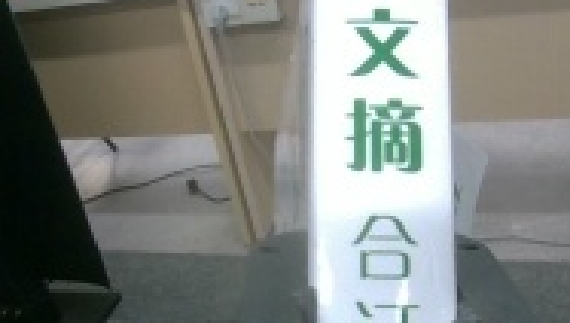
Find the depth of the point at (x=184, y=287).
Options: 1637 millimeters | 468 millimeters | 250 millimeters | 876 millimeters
1637 millimeters
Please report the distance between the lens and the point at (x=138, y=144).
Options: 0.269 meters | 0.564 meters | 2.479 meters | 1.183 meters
2.479 meters
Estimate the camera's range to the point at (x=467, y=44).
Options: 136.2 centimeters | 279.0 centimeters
136.2 centimeters
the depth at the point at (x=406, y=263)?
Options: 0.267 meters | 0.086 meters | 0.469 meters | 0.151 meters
0.086 meters
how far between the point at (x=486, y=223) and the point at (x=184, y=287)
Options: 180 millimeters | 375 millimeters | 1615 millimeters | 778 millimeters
778 millimeters
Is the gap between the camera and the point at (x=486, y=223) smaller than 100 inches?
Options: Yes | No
Yes
